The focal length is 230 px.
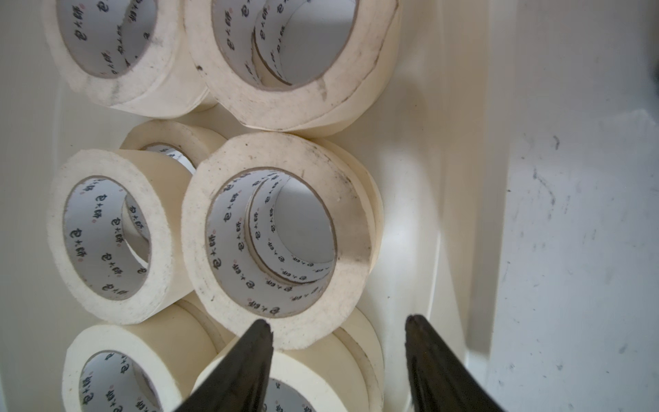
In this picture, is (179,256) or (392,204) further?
(392,204)

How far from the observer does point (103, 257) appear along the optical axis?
0.594 feet

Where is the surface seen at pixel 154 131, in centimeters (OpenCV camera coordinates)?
(-14.3, -5.3, 18.5)

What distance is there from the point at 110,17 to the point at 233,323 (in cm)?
22.7

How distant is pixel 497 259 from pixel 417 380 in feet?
0.43

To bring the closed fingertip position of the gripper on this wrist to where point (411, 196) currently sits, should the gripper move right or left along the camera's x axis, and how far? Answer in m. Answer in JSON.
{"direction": "right", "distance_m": 0.060}

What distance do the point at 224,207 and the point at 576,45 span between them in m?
0.25

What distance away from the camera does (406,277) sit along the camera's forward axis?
0.18m

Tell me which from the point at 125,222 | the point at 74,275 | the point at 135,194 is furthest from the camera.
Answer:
the point at 125,222

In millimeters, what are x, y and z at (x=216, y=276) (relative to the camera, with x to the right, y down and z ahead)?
(-71, 42, 141)

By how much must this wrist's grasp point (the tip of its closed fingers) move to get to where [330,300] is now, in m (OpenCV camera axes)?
(-0.002, -0.001, 0.030)

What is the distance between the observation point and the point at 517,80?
162 mm

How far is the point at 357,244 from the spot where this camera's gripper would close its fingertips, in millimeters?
40

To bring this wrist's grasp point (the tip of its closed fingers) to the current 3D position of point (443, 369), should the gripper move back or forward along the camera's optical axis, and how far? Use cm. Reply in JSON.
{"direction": "back", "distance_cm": 2.9}

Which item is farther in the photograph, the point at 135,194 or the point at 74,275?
the point at 74,275

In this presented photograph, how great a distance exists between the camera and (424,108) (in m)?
0.17

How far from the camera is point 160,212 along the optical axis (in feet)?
0.47

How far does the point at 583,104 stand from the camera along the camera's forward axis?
0.16 meters

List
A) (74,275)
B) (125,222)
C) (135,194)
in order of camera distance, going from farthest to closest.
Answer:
(125,222), (74,275), (135,194)

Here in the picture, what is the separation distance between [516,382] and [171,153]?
31.9 centimetres

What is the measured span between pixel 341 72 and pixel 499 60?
129 millimetres

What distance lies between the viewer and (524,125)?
0.16 meters

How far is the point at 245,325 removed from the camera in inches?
5.44

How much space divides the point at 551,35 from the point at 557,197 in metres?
0.10

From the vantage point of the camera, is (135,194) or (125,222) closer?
(135,194)

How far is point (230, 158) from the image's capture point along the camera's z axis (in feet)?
0.43

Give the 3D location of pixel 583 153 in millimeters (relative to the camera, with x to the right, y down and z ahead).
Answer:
(172, -31, 158)
